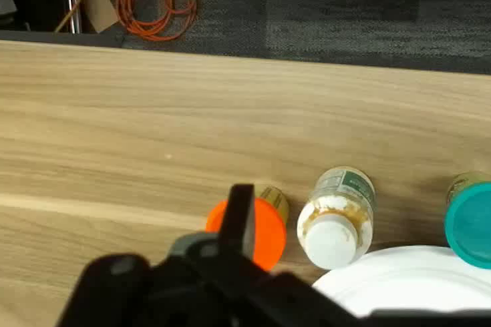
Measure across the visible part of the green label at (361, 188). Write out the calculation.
Physical span ≈ 2.4 cm
Opposite edges: (344, 174), (374, 198)
Span in pixels = √((374 − 344)² + (198 − 174)²) = 38 px
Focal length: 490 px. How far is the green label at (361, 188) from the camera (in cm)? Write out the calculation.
Distance from the camera = focal length × physical span / span in pixels = 490 × 2.4 / 38 = 30.9 cm
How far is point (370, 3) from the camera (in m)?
1.35
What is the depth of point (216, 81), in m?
0.35
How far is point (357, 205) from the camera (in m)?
0.27
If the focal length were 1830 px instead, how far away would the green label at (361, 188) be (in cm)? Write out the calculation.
Distance from the camera = focal length × physical span / span in pixels = 1830 × 2.4 / 38 = 115.6 cm
